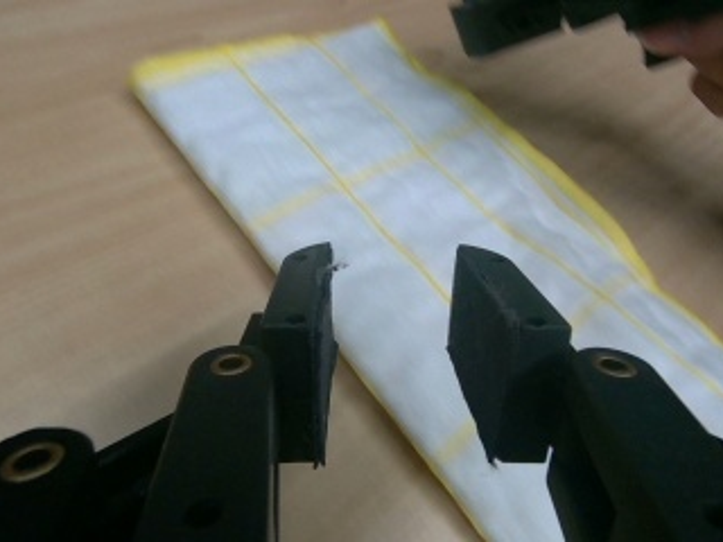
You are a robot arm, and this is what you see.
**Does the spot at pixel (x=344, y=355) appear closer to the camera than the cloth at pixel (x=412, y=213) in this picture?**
Yes.

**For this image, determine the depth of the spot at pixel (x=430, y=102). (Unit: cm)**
24.8 centimetres.

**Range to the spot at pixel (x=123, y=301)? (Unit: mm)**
150 millimetres.

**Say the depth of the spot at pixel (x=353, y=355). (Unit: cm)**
15.7 centimetres.

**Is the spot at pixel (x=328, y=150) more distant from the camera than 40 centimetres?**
No.

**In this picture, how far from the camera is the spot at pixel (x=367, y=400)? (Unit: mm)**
151 millimetres.

